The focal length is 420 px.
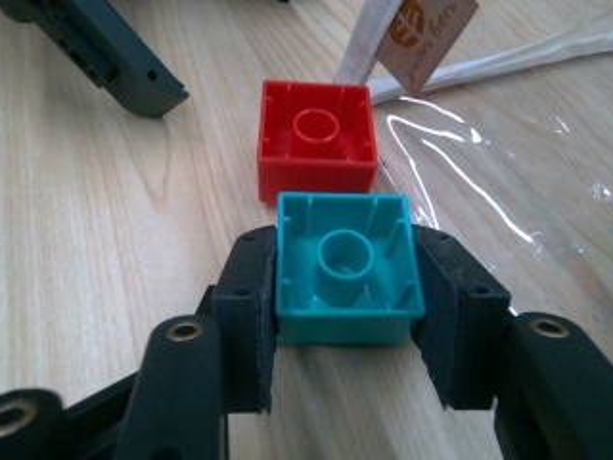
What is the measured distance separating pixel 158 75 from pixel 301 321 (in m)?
0.087

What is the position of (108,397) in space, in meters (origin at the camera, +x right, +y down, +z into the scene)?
(-0.030, 0.025, 0.063)

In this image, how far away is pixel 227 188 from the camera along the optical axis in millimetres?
130

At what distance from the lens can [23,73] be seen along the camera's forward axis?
0.151 m

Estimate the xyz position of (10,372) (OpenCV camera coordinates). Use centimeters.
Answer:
(-7.0, 3.4, 9.8)

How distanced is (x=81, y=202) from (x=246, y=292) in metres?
0.081

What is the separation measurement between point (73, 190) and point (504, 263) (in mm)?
130

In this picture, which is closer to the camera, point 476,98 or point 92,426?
point 92,426

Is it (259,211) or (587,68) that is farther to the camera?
(587,68)

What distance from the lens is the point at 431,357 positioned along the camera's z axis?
3.08 inches

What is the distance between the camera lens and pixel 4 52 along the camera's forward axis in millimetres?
156

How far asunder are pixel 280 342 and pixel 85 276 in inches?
2.23

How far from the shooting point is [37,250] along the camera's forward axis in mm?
115

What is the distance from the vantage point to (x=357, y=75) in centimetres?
13.5

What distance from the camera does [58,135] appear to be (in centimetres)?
13.7

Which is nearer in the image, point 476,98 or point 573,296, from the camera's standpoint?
point 573,296

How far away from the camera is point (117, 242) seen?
11.8 centimetres

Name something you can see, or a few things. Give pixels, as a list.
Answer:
- teal block (343, 267)
